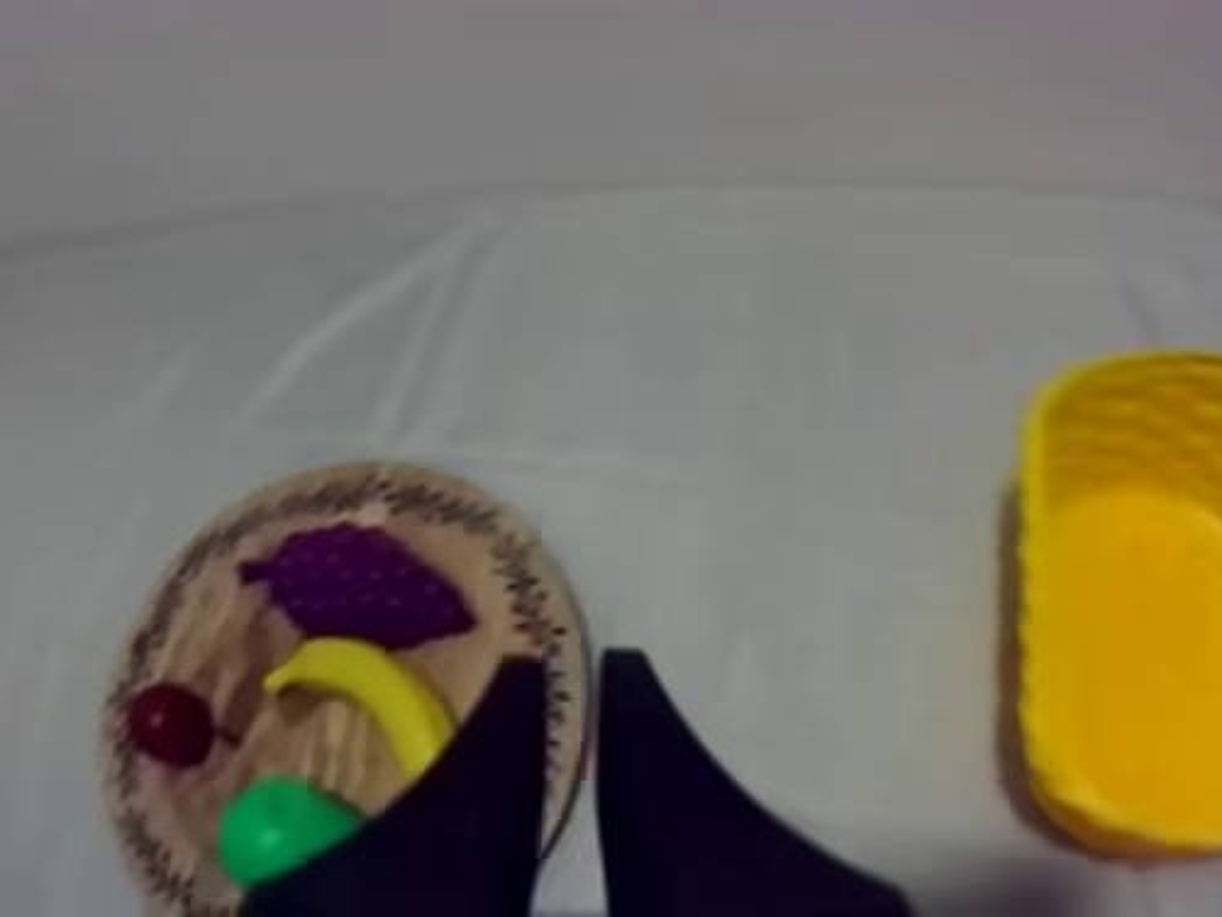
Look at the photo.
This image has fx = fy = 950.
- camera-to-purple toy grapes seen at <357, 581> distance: 46.4 centimetres
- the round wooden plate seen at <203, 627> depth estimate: 52.2 centimetres
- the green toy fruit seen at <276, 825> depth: 39.9 centimetres
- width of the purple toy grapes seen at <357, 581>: 5.5 centimetres
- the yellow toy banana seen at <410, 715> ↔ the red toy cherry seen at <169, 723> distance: 14.8 centimetres
